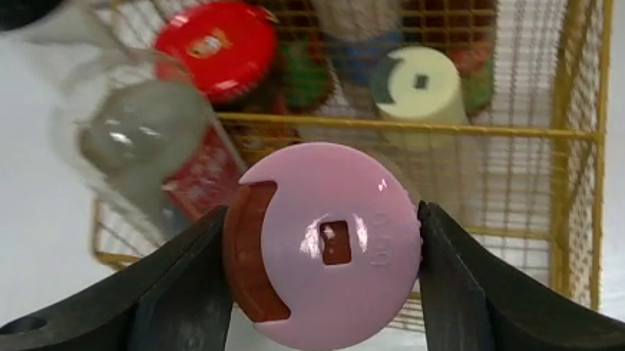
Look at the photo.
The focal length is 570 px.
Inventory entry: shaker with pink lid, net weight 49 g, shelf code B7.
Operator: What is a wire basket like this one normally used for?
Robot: Holding and organizing items.
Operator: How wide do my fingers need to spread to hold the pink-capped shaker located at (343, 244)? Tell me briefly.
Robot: Around 4.5 cm, I'd say.
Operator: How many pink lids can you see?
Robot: Just one.
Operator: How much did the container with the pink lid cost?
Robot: The photo can't tell us what it cost.
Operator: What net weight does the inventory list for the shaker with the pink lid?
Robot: 49 g.
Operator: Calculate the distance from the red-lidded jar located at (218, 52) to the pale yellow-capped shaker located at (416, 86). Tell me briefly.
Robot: Roughly 10.2 cm.
